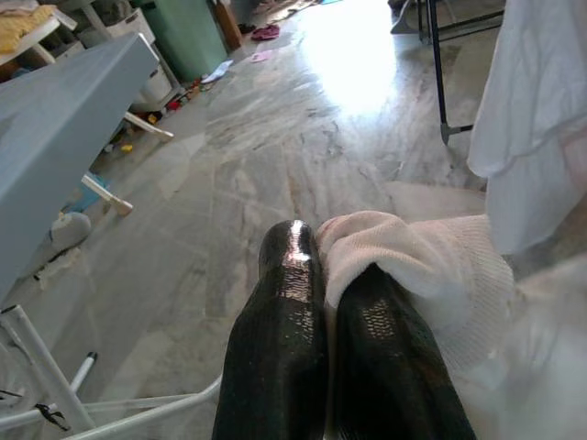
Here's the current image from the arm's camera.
- Could you estimate how far the spot at pixel (218, 267) is from the camera in centimetres? No need to be exact. Don't use digits.
- One hundred twelve centimetres
- What distance separates the spot at pixel (53, 151) from the camera in centimetres? No need to be exact. Don't use digits.
- Thirty-one centimetres
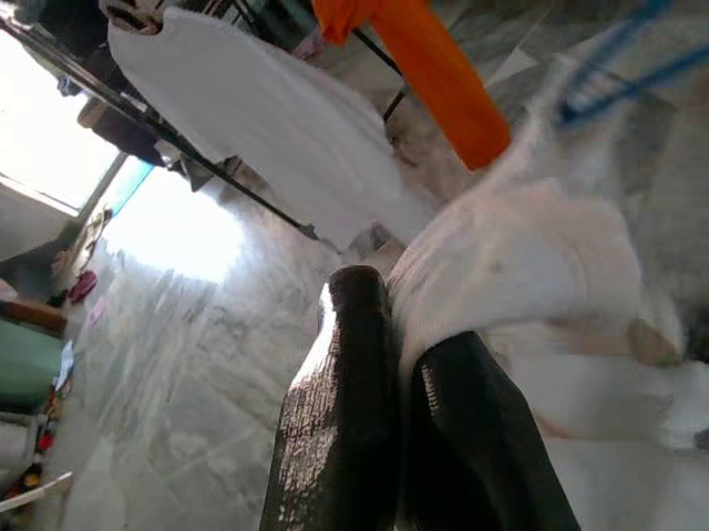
- Could you estimate how far the spot at pixel (205, 123) is from the camera in centimetres? No need to be exact. Don't use digits.
- Seventy-six centimetres
- What distance separates the spot at pixel (490, 284) from the camera in centimetres? No need to be exact. Don't use digits.
- Eight centimetres
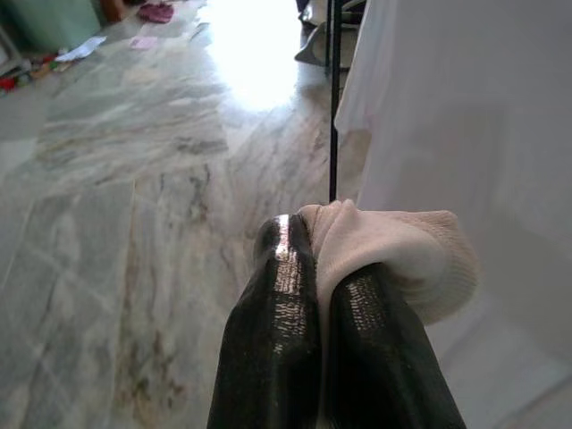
- Could you estimate how far the spot at pixel (149, 159) is from the camera in centimetres? No need to be exact. Don't use digits.
- One hundred fourteen centimetres
- What distance separates the spot at pixel (53, 220) from the camera in centimetres? No need to be exact. Don't use digits.
- One hundred centimetres
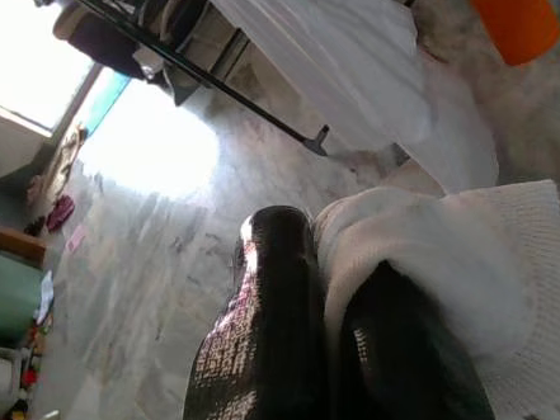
- Could you estimate how far the spot at pixel (502, 307) is from the camera in centimetres? No need to be exact. Don't use digits.
- Eight centimetres
- What distance separates the spot at pixel (380, 248) from the camera in centimetres? No need to be exact. Don't use digits.
- Seven centimetres
